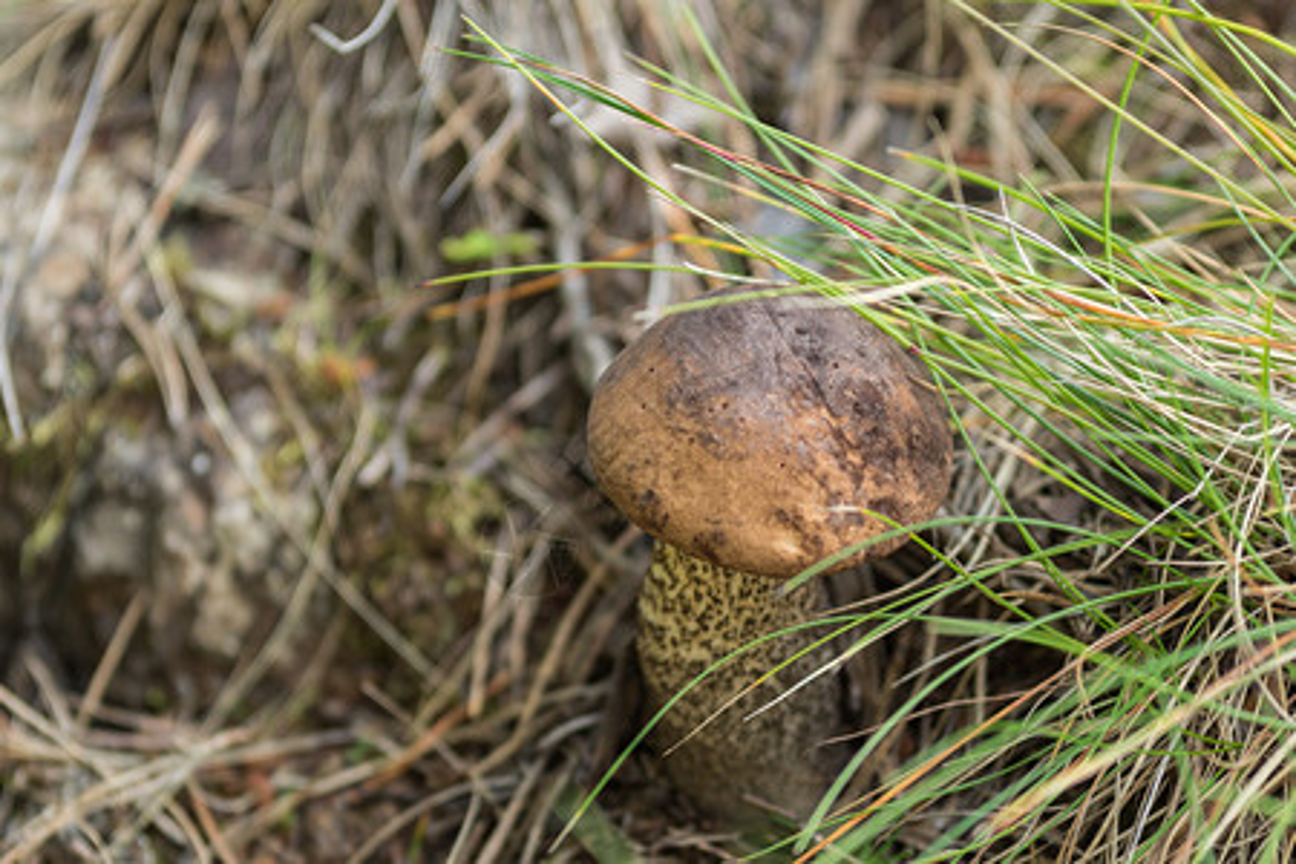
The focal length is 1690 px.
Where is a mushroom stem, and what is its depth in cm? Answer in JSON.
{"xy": [712, 712], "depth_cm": 31.5}
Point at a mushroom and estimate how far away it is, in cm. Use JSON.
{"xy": [756, 516], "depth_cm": 26.0}
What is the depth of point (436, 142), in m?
0.42
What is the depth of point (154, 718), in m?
0.40
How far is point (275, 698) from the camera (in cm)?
39.4
